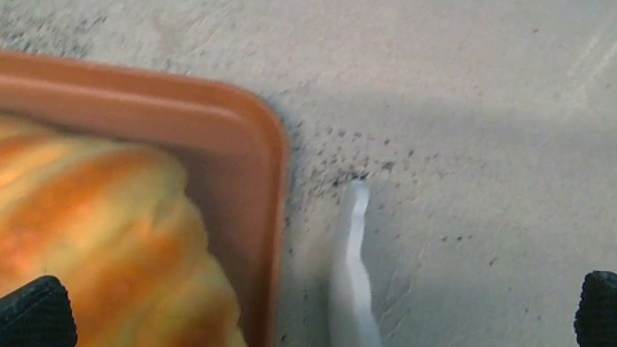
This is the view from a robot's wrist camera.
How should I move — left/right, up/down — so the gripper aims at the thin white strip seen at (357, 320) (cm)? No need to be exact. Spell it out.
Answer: one centimetre to the right / four centimetres down
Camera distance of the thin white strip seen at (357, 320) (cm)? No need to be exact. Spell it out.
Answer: fifteen centimetres
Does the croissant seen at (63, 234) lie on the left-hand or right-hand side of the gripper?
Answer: left
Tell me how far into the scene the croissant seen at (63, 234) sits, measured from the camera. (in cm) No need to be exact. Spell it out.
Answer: thirteen centimetres
